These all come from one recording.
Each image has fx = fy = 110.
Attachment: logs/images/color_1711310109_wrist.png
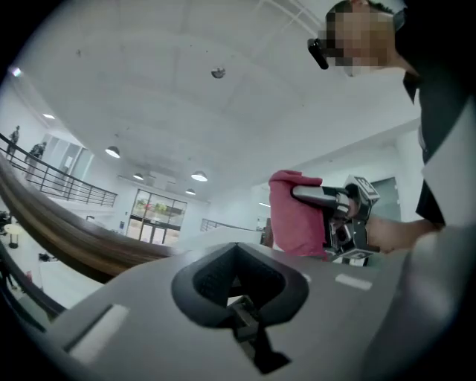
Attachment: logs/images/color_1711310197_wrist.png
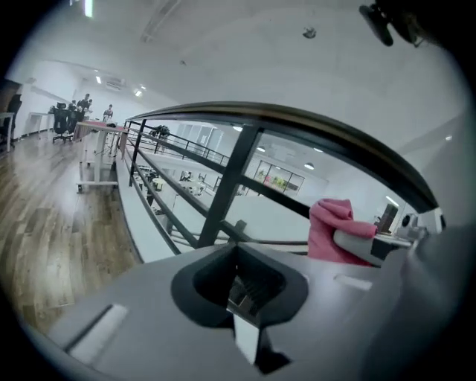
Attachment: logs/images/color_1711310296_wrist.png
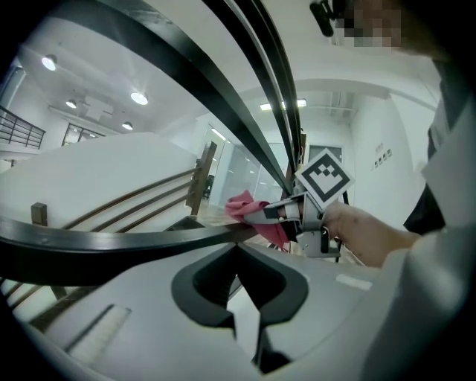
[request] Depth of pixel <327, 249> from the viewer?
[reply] 0.4 feet.
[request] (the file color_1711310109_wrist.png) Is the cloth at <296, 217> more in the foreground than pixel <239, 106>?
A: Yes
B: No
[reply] A
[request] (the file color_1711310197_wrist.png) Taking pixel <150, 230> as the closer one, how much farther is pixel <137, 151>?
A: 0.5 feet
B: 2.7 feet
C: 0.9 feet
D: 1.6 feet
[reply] C
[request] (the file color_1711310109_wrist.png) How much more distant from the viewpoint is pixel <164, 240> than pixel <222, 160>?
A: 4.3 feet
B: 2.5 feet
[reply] A
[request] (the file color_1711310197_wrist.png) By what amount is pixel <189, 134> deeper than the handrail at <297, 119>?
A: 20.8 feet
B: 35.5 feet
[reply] A
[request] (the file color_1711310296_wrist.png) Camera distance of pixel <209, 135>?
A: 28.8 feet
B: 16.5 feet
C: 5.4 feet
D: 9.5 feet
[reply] D
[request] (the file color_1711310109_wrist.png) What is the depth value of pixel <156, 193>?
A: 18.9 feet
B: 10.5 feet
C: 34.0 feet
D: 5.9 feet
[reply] A
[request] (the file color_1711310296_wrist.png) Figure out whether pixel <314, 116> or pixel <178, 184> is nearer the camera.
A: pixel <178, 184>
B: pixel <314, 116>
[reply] A
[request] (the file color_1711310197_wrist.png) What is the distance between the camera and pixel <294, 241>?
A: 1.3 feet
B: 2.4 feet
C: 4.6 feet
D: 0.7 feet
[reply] C
